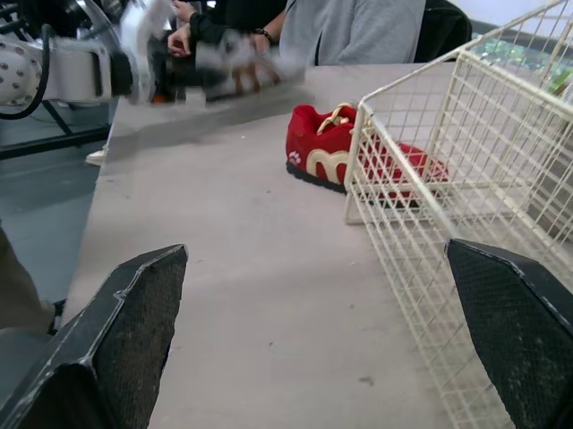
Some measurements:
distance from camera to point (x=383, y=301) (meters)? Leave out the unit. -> 0.238
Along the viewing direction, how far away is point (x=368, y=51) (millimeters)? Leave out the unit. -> 726
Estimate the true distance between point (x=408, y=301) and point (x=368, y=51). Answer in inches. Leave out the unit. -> 25.2
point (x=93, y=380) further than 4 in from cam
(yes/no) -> no
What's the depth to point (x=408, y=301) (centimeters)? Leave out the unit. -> 23.9
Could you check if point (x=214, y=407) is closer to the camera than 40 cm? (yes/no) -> yes
